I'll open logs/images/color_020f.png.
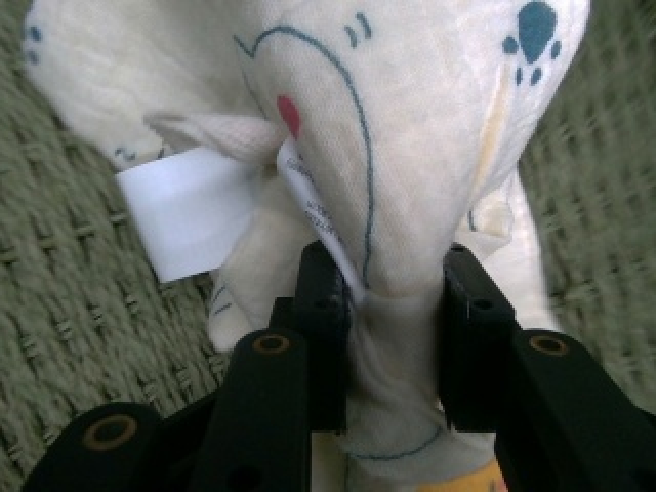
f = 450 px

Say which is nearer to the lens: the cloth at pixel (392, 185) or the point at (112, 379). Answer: The cloth at pixel (392, 185)
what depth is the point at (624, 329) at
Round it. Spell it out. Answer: Fourteen centimetres
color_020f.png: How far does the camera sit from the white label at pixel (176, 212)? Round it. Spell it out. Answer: Nine centimetres
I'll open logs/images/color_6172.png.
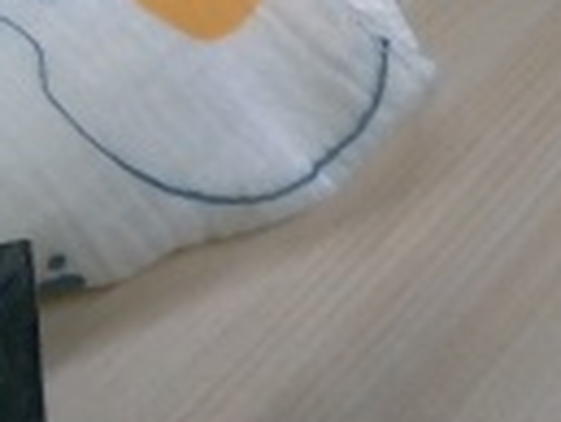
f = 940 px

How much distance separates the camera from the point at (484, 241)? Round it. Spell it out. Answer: Eighteen centimetres
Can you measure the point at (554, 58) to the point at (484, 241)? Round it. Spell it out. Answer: Six centimetres
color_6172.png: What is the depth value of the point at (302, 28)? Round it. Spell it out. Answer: Seventeen centimetres
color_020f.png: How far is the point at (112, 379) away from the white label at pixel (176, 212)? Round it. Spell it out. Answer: Seven centimetres
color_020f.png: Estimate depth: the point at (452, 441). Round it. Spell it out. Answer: Nine centimetres
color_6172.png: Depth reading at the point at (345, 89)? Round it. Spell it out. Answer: Seventeen centimetres
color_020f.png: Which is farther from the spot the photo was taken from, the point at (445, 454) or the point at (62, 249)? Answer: The point at (62, 249)
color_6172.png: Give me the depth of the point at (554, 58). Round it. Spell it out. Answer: Twenty-two centimetres
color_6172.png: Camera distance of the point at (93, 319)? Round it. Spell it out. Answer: Sixteen centimetres
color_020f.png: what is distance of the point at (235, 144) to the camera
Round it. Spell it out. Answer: Nine centimetres
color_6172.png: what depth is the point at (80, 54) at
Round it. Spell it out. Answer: Fourteen centimetres
